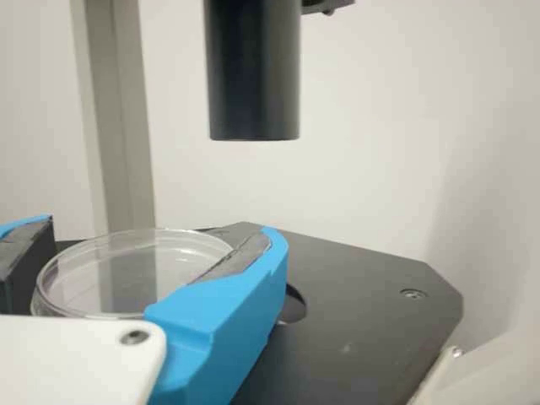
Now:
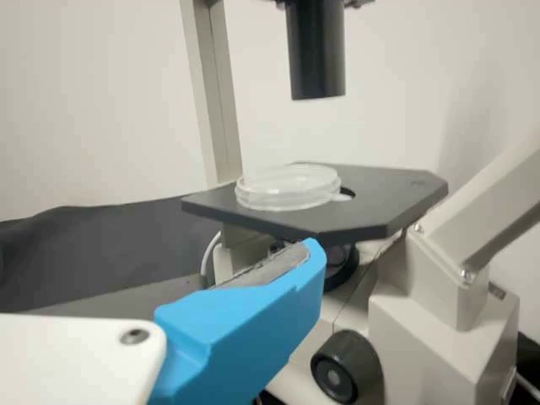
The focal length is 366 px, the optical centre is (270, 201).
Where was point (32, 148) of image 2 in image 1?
out of view
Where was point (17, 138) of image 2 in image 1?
out of view
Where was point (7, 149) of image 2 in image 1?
out of view
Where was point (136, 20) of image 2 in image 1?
out of view
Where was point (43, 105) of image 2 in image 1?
out of view
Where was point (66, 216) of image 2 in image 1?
out of view
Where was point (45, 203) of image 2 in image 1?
out of view
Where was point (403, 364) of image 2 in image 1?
out of view
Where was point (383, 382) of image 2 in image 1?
out of view
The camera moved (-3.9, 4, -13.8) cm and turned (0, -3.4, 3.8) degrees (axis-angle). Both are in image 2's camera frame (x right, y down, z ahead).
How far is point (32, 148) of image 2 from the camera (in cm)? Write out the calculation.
Match in image 1: out of view, so can't triangulate
Depth ≈ 108.7 cm
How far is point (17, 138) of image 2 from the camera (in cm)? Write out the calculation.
Match in image 1: out of view, so can't triangulate
Depth ≈ 107.1 cm
